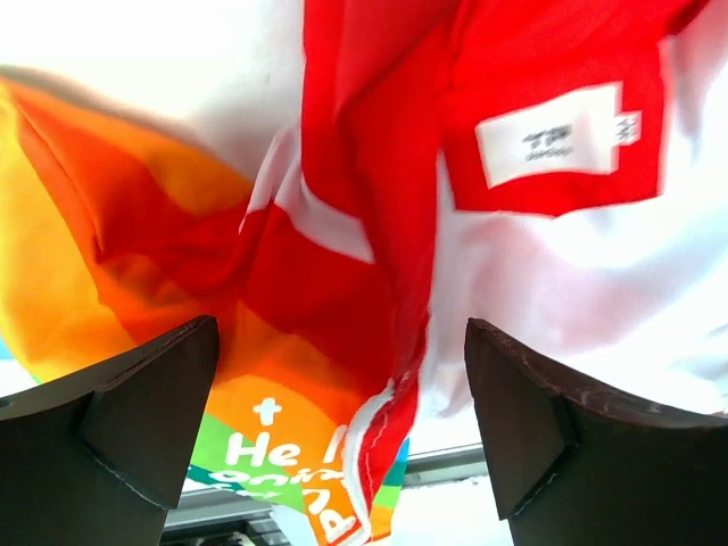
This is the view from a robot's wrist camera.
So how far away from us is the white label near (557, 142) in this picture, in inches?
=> 6.7
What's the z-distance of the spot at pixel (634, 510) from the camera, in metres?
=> 0.062
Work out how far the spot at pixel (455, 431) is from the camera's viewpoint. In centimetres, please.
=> 30.0
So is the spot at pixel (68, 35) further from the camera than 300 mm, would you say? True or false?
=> false
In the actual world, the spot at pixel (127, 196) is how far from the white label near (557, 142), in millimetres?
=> 160
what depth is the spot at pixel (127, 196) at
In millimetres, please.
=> 158
